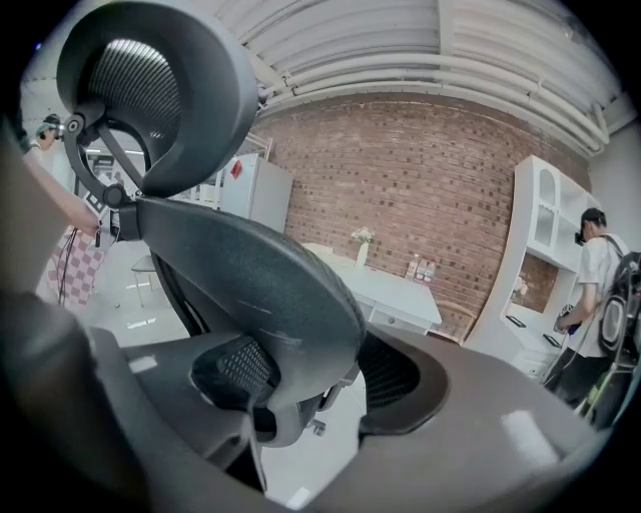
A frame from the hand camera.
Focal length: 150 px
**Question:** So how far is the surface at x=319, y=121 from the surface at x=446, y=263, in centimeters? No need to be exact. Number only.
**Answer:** 195

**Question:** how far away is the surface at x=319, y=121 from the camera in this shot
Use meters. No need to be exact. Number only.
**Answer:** 1.44

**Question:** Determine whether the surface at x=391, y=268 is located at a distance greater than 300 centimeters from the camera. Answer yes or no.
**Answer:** No

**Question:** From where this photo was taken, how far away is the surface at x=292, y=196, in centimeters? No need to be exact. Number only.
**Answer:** 172

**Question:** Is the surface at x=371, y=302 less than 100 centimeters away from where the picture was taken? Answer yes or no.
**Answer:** Yes

